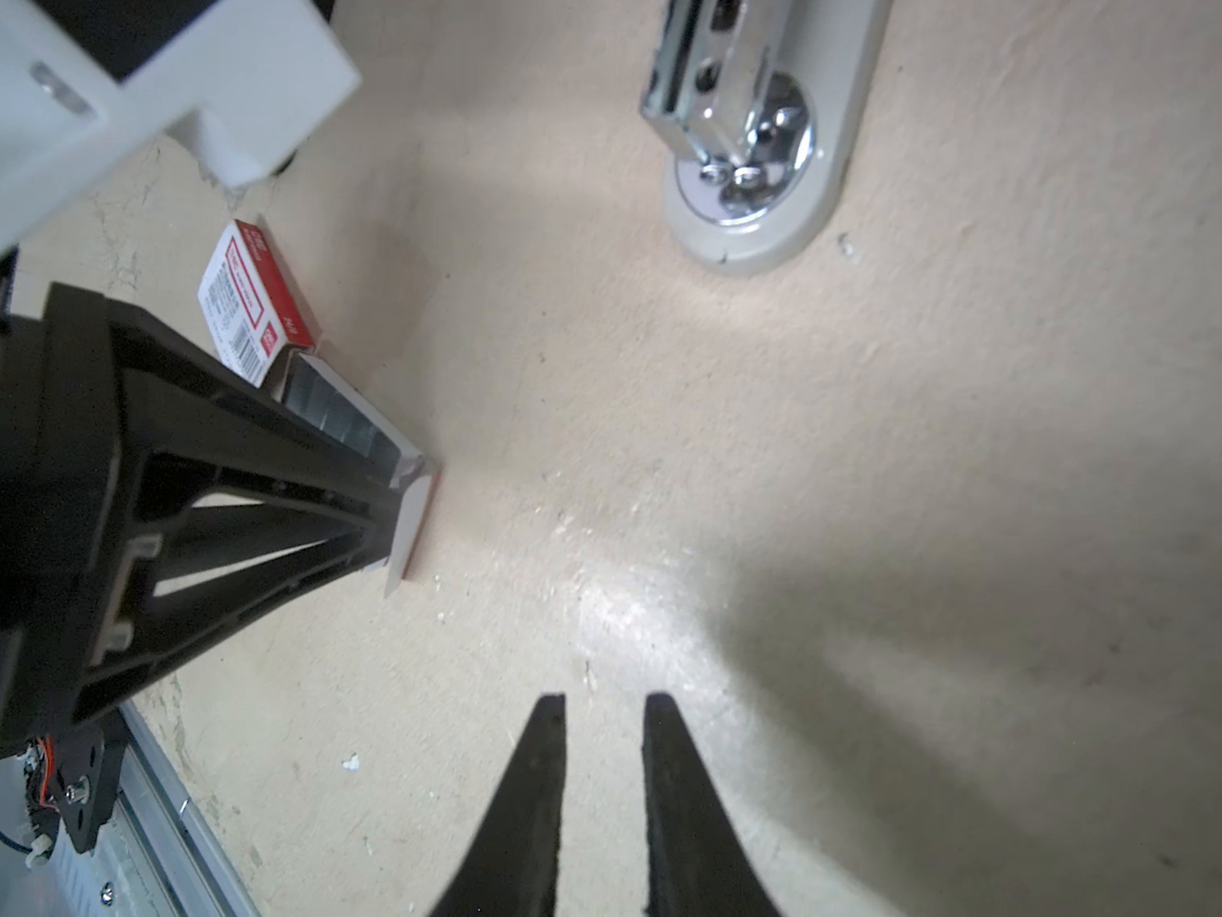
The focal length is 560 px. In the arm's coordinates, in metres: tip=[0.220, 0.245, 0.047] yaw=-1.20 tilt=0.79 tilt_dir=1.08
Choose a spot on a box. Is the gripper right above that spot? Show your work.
Box: pixel (244, 295)
Going straight down, the gripper lands at: (682, 675)
Error right in the image ≈ -0.175 m
Error up in the image ≈ 0.107 m
Image right, in the arm's axes = (cos(yaw), sin(yaw)) = (cos(-1.20), sin(-1.20)) = (0.362, -0.932)
Image up, in the arm's axes = (-sin(yaw), cos(yaw)) = (0.932, 0.362)
Move = error right * image right + error up * image up = -0.175 * (0.362, -0.932) + 0.107 * (0.932, 0.362) = (0.036, 0.202) m
New position = tip + move = (0.220, 0.245) + (0.036, 0.202) = (0.256, 0.447) m
Distance to move = sqrt(0.036^2 + 0.202^2) = 0.205 m
Lined up (within 0.02 m)? 0.205 >= 0.02, so no
